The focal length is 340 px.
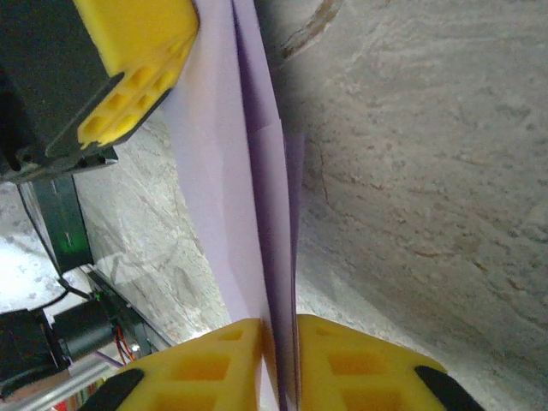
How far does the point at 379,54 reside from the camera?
7.7 cm

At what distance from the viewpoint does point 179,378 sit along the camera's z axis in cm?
6.6

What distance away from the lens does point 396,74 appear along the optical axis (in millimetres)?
76

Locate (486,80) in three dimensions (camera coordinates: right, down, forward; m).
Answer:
(0.041, -0.024, 0.064)

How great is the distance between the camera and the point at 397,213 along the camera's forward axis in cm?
8.7

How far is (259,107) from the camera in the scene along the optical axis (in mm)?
102

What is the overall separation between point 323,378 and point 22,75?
120 millimetres

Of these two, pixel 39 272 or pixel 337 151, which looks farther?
pixel 39 272

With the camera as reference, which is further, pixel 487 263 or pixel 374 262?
pixel 374 262

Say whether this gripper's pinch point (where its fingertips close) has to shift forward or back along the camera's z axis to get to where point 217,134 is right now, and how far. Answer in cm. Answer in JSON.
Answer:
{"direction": "forward", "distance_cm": 3.1}

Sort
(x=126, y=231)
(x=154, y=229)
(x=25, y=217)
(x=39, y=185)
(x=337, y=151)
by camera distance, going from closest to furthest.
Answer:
(x=337, y=151)
(x=154, y=229)
(x=126, y=231)
(x=39, y=185)
(x=25, y=217)

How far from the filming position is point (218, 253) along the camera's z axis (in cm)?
15.5

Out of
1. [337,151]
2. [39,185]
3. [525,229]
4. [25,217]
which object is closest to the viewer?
[525,229]

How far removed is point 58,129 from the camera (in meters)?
0.104

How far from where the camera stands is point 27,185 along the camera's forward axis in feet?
1.323

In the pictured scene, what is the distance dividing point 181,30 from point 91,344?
16.06 inches

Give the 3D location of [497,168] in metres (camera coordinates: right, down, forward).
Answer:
(0.045, -0.008, 0.067)

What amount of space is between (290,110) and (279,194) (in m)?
0.027

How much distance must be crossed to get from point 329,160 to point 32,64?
0.308ft

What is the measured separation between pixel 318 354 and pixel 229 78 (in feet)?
0.274

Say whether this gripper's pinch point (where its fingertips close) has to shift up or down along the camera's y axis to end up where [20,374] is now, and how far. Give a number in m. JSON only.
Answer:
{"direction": "down", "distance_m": 0.132}

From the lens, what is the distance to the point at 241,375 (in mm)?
62

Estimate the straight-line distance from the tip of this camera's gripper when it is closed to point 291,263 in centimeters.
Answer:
1.9

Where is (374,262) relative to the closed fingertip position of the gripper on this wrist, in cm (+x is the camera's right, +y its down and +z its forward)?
(2.8, -1.9, 0.4)

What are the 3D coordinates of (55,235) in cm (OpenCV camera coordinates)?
(-26.8, 3.6, 40.4)

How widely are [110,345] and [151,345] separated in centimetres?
15.6

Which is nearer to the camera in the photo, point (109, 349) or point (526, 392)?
point (526, 392)
